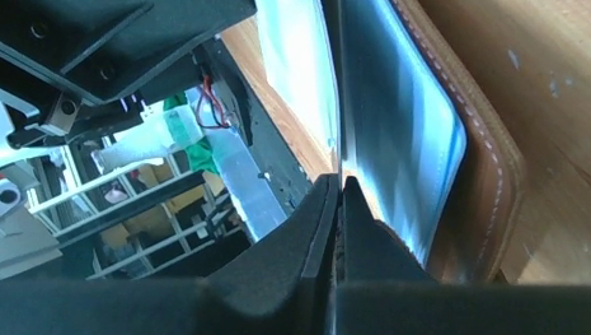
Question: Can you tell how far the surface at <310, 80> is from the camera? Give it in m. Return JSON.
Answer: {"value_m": 0.179}

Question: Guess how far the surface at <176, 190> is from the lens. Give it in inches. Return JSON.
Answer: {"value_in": 188.8}

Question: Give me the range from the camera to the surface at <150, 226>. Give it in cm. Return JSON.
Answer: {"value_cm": 518.6}

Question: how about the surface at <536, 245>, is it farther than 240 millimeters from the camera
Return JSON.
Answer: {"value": false}

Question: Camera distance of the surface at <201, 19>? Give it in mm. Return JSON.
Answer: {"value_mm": 202}

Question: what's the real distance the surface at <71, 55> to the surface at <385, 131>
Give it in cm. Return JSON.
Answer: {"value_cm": 13.4}

